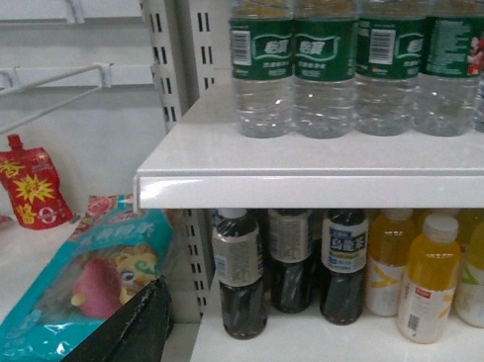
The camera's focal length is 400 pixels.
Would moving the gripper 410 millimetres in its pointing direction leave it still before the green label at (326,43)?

nope

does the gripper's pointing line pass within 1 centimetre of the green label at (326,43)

nope

